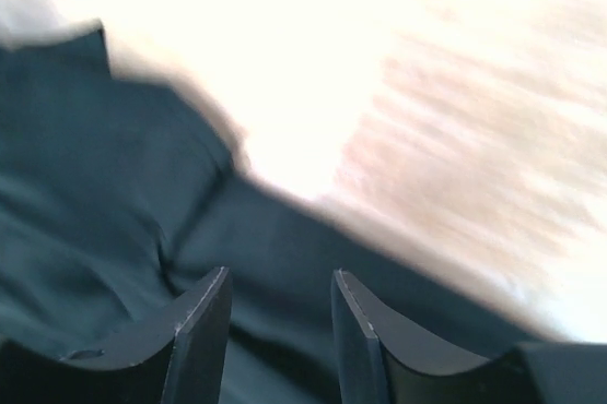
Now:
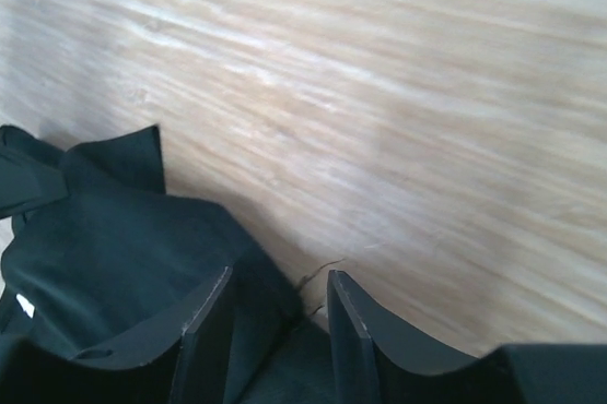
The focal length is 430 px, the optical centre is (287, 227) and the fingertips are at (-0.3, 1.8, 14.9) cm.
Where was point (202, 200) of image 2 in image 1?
[151, 85]
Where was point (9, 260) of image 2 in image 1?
out of view
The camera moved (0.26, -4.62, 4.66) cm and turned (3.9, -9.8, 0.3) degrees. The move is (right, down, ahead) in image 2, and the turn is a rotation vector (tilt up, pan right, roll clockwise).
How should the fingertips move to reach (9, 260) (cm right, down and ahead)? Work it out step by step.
Same point in image 1: out of view, so can't triangulate
Depth by eye ~ 23.8 cm
Right of the camera ~ -15.6 cm
Down from the camera ~ 1.8 cm
From the fingertips = (right, down, depth) - fingertips = (-15.6, 1.8, 23.8) - (-0.3, 1.8, 14.9) = (-15.3, 0.0, 8.9) cm
If I closed now, would that point be between the fingertips? no
